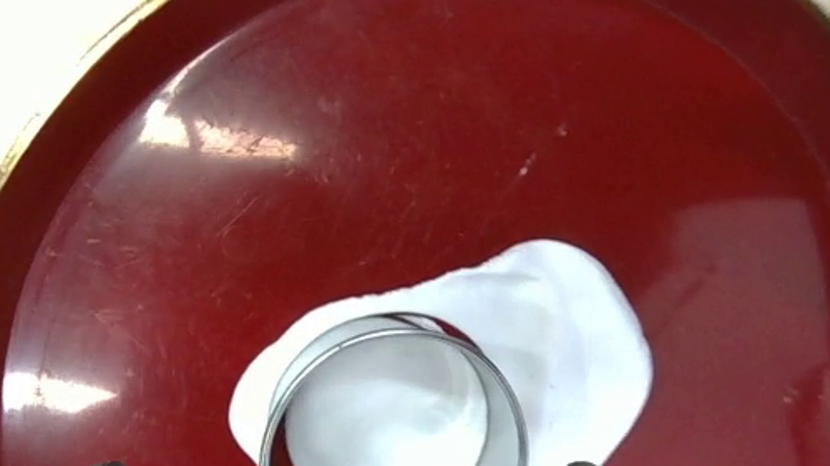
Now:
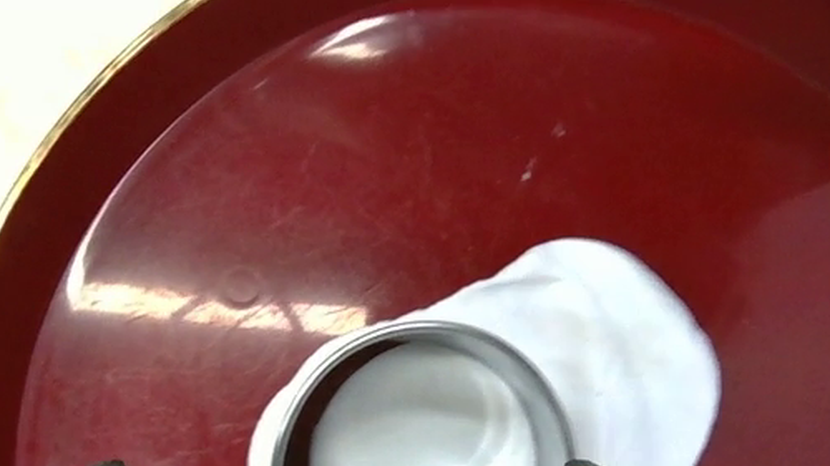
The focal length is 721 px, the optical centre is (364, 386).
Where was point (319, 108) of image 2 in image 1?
[337, 69]
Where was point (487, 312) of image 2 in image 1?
[467, 300]
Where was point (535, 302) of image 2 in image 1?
[511, 296]
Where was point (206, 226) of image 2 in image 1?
[210, 177]
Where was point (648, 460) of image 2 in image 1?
[580, 442]
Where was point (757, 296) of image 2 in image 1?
[698, 308]
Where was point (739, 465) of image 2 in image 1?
[649, 448]
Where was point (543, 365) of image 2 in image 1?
[507, 351]
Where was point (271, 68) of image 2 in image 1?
[293, 17]
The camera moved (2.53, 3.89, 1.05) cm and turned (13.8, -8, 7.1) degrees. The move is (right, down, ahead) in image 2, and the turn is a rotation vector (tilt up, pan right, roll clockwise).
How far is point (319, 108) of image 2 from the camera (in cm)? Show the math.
Same point in image 1: (337, 69)
Lens distortion: small
Corrected for the turn = (337, 69) rotated by (-13.8, 8, -7.1) degrees = (410, 259)
Disparity in y = 259 - 108 = 151 px
Pixels from centre = 259 - 386 = -127 px
Depth = (focal length * move down - pixels from centre * move ahead) / disparity = (721 * 3.89 - (-127) * 1.05) / 151 = (2804.69 - (-133.35)) / 151 = 2938.04 / 151 = 19.5 cm
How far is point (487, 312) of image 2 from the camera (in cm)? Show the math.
Same point in image 1: (467, 300)
Lens distortion: small
Corrected for the turn = (467, 300) rotated by (-13.8, 8, -7.1) degrees = (571, 455)
Disparity in y = 455 - 312 = 143 px
Pixels from centre = 455 - 386 = 69 px
Depth = (focal length * move down - pixels from centre * move ahead) / disparity = (721 * 3.89 - 69 * 1.05) / 143 = (2804.69 - 72.45) / 143 = 2732.24 / 143 = 19.1 cm
